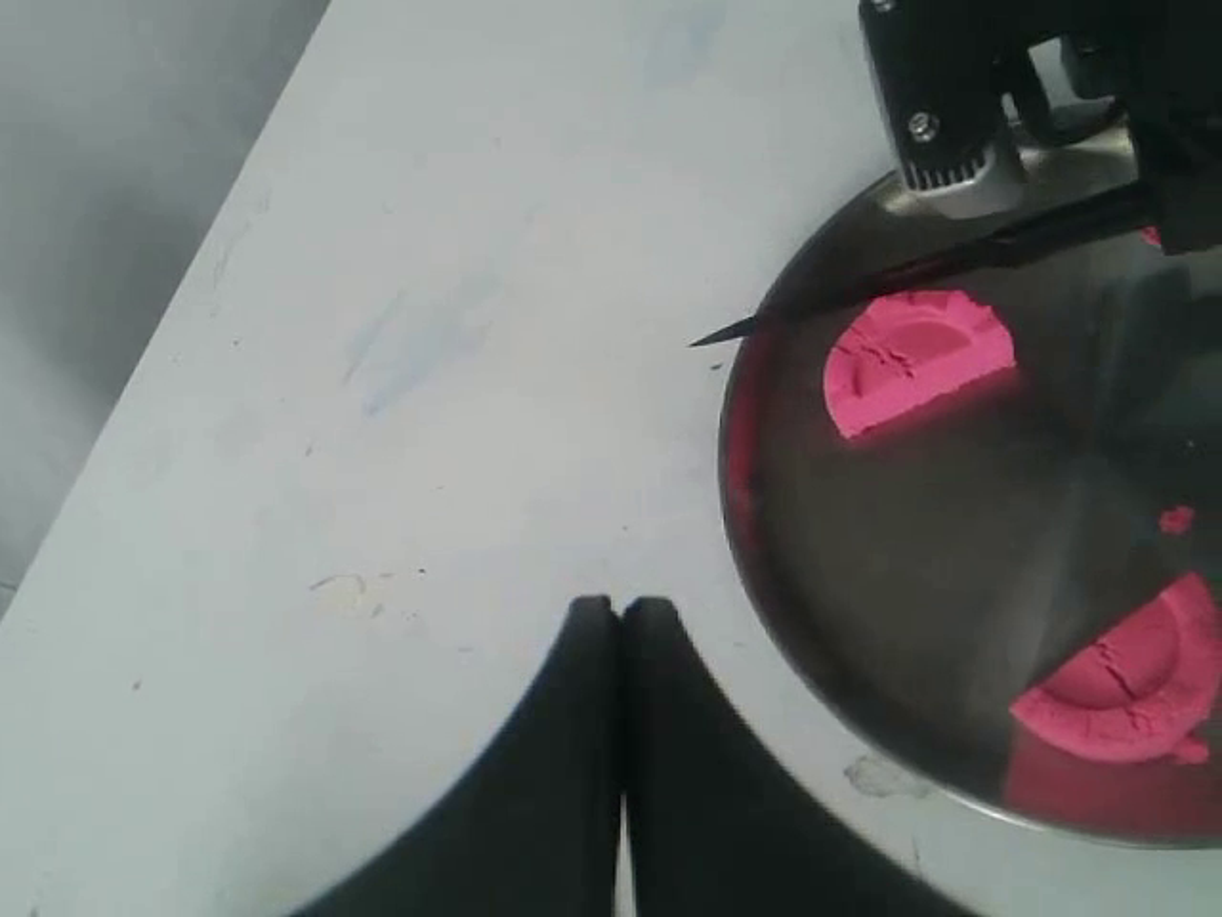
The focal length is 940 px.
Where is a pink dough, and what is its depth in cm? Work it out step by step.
Position in the image: (913, 348)
Edges: (823, 386), (991, 311)
Size in pixels = sqrt((991 - 823)^2 + (386 - 311)^2) = 184 px
Real size ≈ 6.4 cm
Distance = focal length * real size / size in pixels = 940 * 6.4 / 184 = 32.7 cm
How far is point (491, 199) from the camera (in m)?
0.507
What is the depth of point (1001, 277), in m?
0.360
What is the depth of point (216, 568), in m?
0.474
